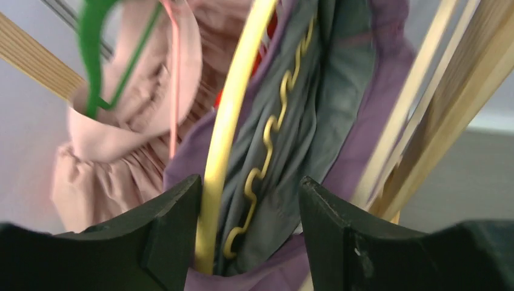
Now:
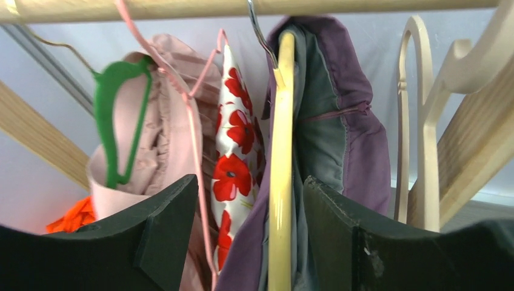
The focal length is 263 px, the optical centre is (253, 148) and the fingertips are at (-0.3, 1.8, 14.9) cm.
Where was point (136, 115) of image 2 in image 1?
[135, 42]
